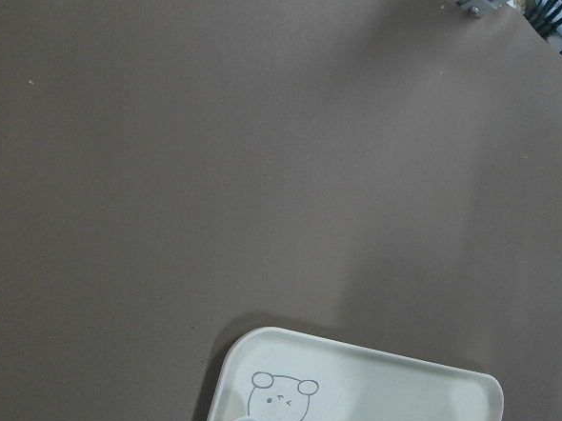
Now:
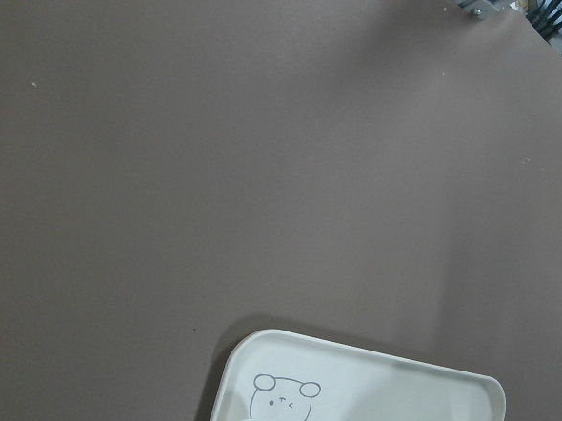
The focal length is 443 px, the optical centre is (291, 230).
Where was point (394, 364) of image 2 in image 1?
[394, 362]
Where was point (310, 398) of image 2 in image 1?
[308, 396]
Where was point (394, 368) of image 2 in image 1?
[394, 366]
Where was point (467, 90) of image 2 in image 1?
[464, 88]
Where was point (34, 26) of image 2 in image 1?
[31, 24]
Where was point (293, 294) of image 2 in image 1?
[291, 292]
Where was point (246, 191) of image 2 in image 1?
[243, 189]
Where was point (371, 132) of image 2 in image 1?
[369, 130]
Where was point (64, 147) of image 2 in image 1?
[61, 144]
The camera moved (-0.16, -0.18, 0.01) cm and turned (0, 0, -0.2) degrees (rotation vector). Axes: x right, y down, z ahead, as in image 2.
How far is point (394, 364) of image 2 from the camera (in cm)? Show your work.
Match in image 1: (394, 362)
Lens distortion: small
Corrected for the turn = (394, 362) rotated by (0, 0, 0.2) degrees = (394, 362)
Shift in y = 362 - 364 = -2 px, too small to triangulate
Depth ≈ 39.2 cm
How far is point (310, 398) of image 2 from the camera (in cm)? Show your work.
Match in image 1: (308, 396)
Lens distortion: small
Corrected for the turn = (308, 396) rotated by (0, 0, 0.2) degrees = (307, 396)
Shift in x = 307 - 310 = -3 px, too small to triangulate
Depth ≈ 35.2 cm
